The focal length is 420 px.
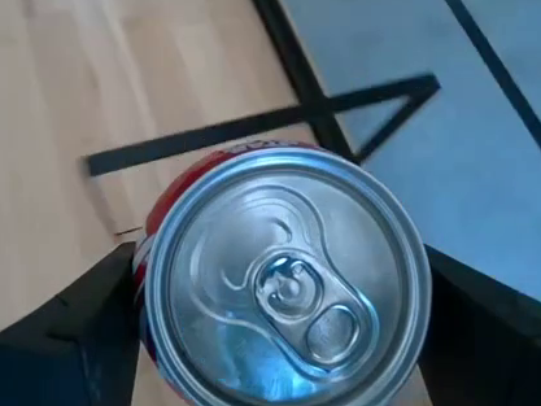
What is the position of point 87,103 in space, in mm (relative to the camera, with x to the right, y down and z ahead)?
(-178, -97, 390)

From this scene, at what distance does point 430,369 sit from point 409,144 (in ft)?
4.83

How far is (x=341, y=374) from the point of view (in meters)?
0.09

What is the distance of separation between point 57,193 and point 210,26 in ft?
0.79

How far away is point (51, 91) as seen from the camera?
15.17 inches

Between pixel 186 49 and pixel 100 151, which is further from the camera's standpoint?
pixel 186 49

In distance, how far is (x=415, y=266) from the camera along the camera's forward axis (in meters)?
0.09

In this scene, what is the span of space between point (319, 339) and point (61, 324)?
1.89 inches

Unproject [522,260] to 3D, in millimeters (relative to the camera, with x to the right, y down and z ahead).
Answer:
(794, 181, 1421)

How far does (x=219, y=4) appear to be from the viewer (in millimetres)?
462

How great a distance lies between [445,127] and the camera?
5.008ft

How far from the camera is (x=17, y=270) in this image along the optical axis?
32.8 cm

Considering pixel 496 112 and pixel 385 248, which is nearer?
pixel 385 248

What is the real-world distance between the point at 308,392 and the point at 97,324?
0.04 metres

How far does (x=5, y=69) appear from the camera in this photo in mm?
382

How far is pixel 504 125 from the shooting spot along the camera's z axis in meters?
1.59

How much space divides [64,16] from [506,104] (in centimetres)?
162.2

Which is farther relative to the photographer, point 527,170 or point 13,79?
point 527,170

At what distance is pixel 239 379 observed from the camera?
0.270ft

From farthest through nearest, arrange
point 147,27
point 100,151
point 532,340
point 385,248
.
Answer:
point 147,27 → point 100,151 → point 385,248 → point 532,340

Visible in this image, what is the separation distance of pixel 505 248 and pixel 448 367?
152.8 cm

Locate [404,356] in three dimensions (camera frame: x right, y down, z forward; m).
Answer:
(0.027, 0.031, 0.088)

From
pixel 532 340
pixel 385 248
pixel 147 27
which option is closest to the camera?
pixel 532 340
